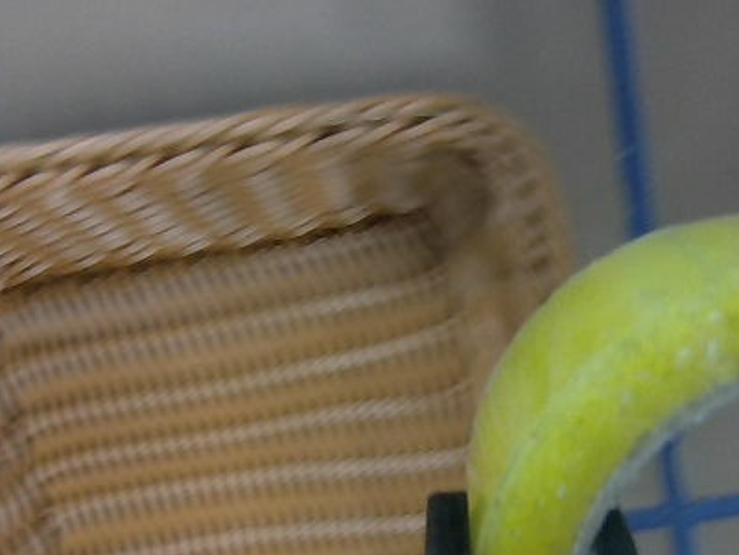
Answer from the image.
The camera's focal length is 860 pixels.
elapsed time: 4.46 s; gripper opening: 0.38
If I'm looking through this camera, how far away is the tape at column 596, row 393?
12 cm

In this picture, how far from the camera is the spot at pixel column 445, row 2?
32 cm

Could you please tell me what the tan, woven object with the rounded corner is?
It is a wicker-style basket.

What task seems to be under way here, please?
Possibly placing an item in a container

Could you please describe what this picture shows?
A blurry close view shows a yellow-green curved object held by dark gripper fingers beside an empty woven basket, on a grey surface with blue lines.

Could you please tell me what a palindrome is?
A palindrome is a word or phrase that reads the same forwards and backwards.

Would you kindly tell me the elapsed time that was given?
4.46 s

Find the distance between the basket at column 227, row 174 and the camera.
29 cm

